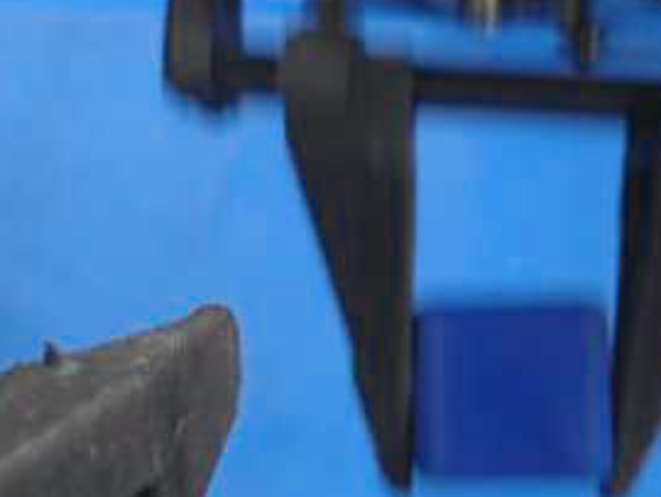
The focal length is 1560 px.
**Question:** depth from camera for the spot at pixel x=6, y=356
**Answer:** It's about 20.3 in away.

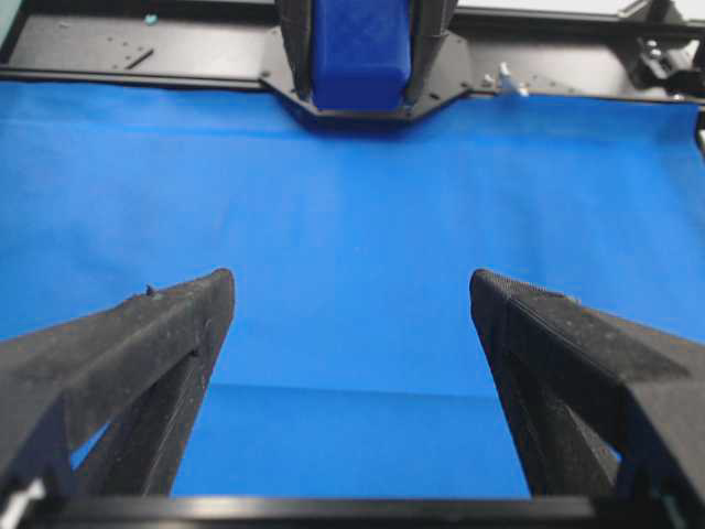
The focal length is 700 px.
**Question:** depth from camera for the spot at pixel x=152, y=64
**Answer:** It's about 27.9 in away.

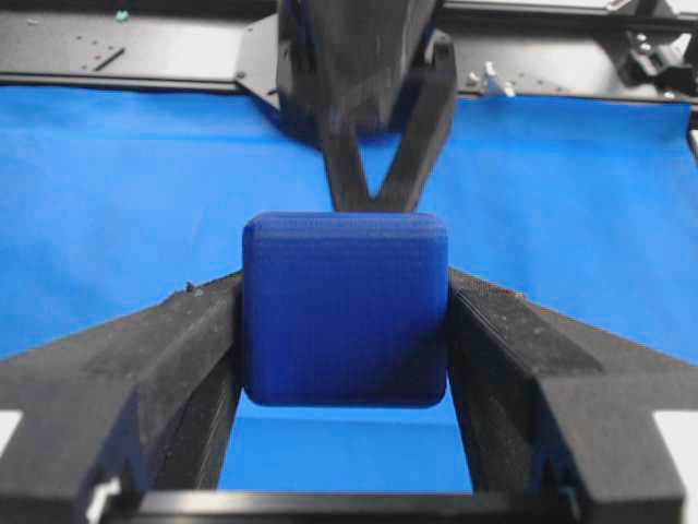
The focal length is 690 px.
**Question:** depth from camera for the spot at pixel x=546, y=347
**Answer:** It's about 4.1 in away.

